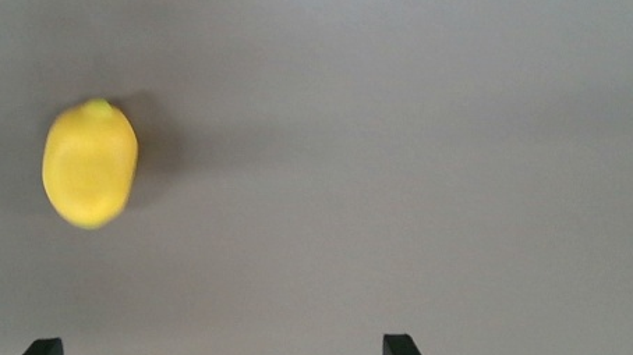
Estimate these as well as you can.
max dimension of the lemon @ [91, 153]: 9.0cm
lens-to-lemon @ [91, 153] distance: 35.9cm
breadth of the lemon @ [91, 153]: 6.1cm
